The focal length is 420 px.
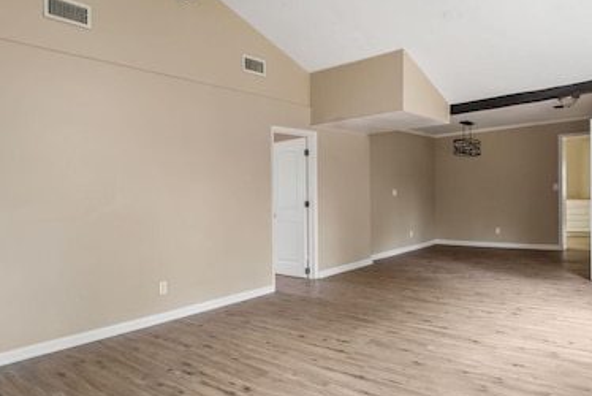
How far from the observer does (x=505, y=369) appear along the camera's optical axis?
2732 millimetres

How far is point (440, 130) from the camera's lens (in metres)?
8.44

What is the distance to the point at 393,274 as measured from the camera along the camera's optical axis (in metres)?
6.07

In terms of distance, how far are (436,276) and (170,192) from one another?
378cm

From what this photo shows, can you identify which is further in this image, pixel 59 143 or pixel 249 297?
pixel 249 297

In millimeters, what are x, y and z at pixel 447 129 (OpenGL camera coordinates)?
(3131, 1410, -8297)

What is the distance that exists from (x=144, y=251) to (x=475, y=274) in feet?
14.4

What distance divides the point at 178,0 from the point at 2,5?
1511 mm

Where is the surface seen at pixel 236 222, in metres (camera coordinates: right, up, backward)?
(-0.64, -0.28, -4.91)

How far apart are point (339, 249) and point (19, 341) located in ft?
13.0

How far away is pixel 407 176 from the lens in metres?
8.36

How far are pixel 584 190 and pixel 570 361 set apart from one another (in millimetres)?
9016

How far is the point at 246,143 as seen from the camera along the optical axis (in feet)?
16.3

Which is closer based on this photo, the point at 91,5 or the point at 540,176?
the point at 91,5

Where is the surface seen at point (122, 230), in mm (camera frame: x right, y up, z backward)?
(-1535, -293, -4011)

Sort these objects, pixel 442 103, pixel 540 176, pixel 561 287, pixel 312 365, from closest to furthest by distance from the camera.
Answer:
pixel 312 365 → pixel 561 287 → pixel 442 103 → pixel 540 176

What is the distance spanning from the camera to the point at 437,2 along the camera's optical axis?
3.98 metres

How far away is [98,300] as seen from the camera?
387cm

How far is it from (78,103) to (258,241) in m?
2.36

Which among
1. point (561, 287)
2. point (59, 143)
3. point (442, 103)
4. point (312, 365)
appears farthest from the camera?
point (442, 103)

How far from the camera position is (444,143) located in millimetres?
9097

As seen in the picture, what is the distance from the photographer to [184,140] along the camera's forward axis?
443 centimetres

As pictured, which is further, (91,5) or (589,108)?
(589,108)
